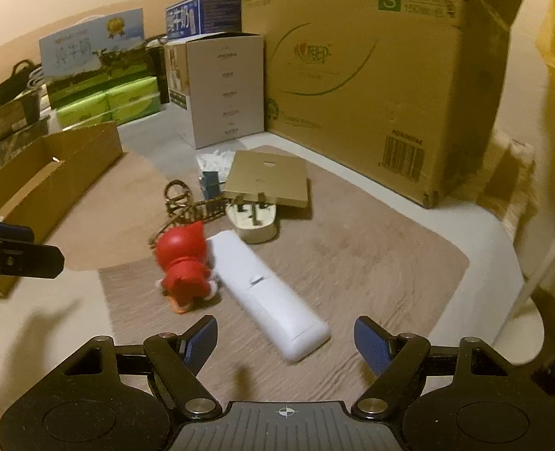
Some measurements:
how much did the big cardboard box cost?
can't tell from the photo

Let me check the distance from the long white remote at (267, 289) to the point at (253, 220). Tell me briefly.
About 8.2 cm, straight-line.

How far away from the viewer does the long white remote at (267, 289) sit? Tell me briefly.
About 21.7 cm.

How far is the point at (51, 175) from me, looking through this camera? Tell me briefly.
Depth: 29.7 cm.

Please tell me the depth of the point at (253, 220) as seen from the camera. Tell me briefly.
Close to 27.8 cm.

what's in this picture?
A black gripper reaches over a table with a long white object, a small red item, a gold flat piece and some other small things on a grey-brown mat, with boxes behind them.

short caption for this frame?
Gripper over a cluttered tabletop

